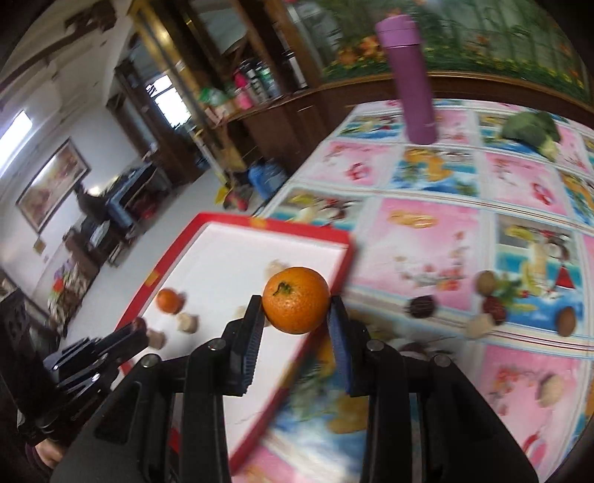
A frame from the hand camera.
[INFO] the orange at [296, 298] est. width (cm): 3.5
[INFO] nearer to lens (the bench at [427, 231] / the orange at [296, 298]): orange
